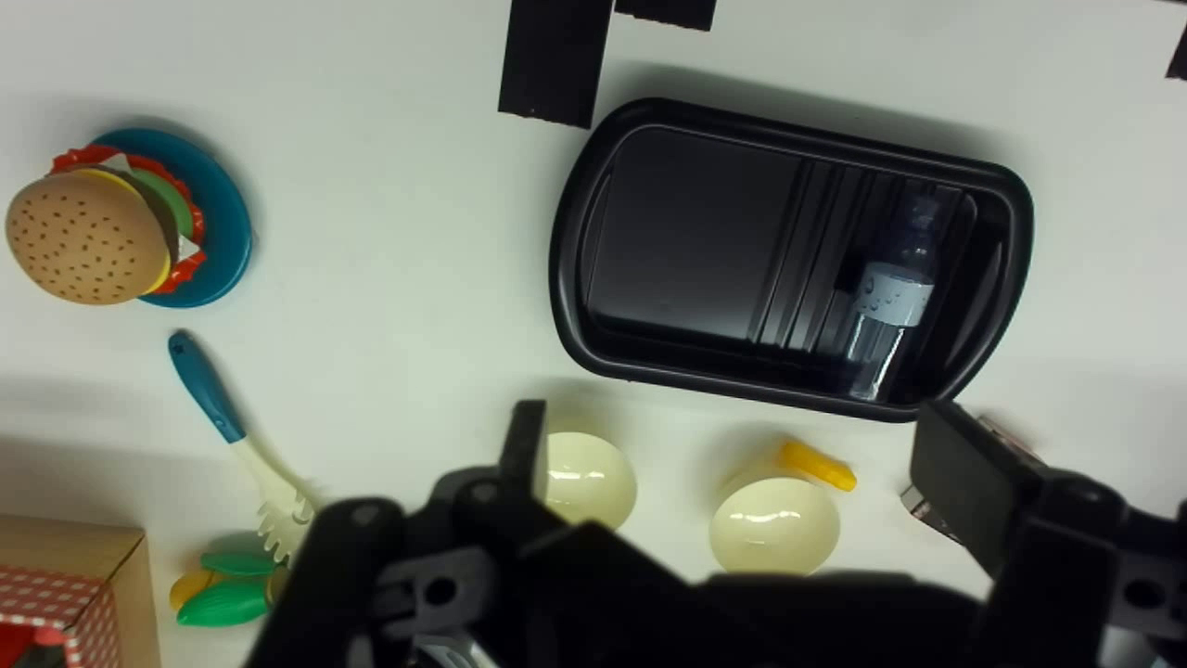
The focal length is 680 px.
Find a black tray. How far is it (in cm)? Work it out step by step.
Position in the image: (690, 231)
Edges: (553, 221), (1014, 312)
Size in pixels = sqrt((1014 - 553)^2 + (312 - 221)^2) = 470 px
Actual size: about 24.6 cm
Depth = focal length * actual size / size in pixels = 680 * 24.6 / 470 = 35.6 cm
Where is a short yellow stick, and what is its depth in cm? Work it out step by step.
Position in the image: (817, 465)
Edges: (780, 449), (855, 479)
Size in pixels = sqrt((855 - 780)^2 + (479 - 449)^2) = 81 px
Actual size: about 5.1 cm
Depth = focal length * actual size / size in pixels = 680 * 5.1 / 81 = 42.8 cm
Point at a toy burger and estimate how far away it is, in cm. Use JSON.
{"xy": [88, 237], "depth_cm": 31.4}
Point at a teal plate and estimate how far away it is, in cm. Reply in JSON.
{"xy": [232, 226], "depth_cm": 36.5}
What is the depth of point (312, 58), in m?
0.344
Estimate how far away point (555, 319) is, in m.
0.374
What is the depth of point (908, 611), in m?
0.090
